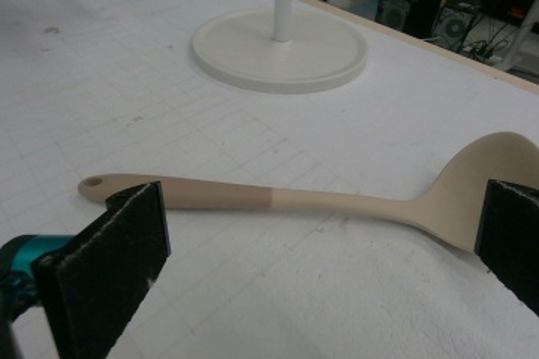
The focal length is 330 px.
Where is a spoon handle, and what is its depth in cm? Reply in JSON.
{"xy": [187, 193], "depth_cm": 21.0}
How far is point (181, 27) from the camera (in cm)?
42.7
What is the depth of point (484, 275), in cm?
19.5
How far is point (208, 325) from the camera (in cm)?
16.6
